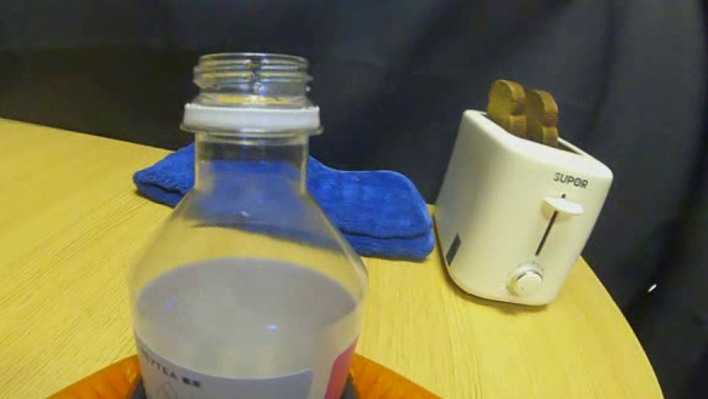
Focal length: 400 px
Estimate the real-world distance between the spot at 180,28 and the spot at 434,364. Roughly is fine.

Roughly 51 centimetres

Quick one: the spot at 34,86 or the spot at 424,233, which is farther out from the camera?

The spot at 34,86

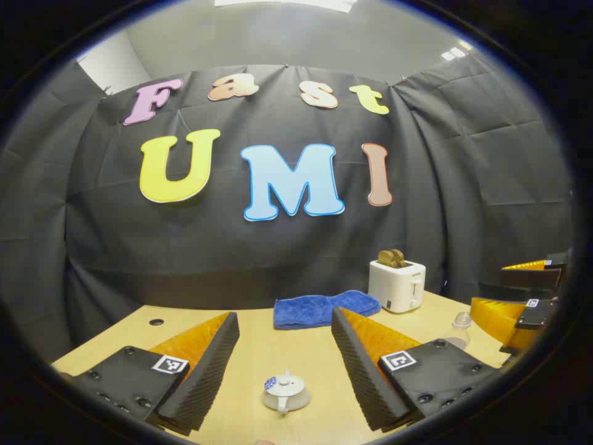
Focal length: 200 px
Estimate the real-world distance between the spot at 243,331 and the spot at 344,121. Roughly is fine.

Roughly 104 centimetres

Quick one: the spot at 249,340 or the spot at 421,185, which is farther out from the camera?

The spot at 421,185

